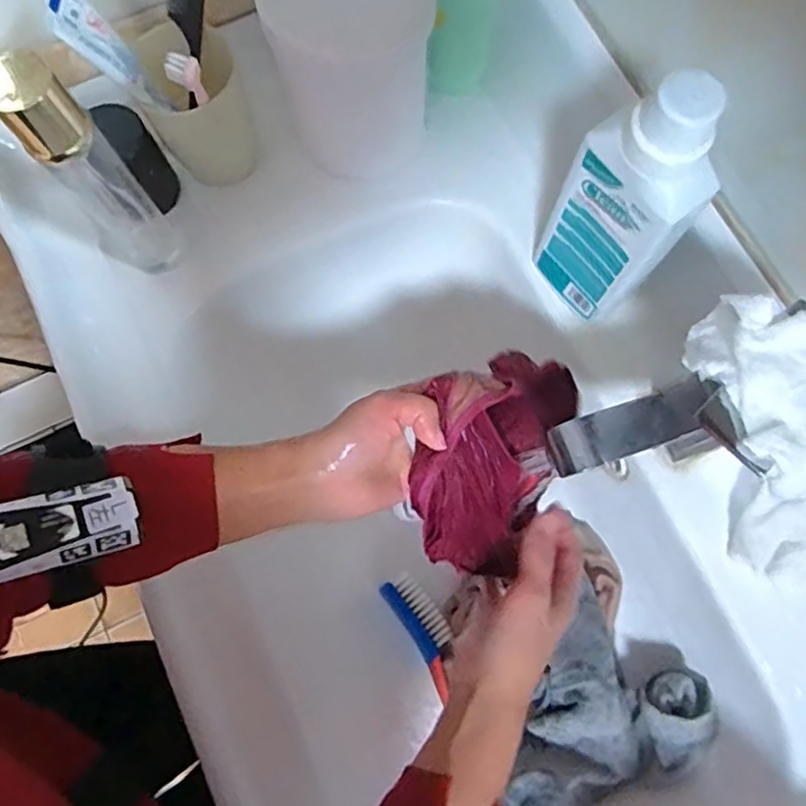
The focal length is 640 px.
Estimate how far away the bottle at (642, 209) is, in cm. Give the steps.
Opposite edges: (721, 82), (550, 286)
True size ≈ 16.5 cm
Apparent size = √((721 - 550)² + (286 - 82)²) = 266 px
Distance = focal length · true size / apparent size = 640 · 16.5 / 266 = 39.7 cm
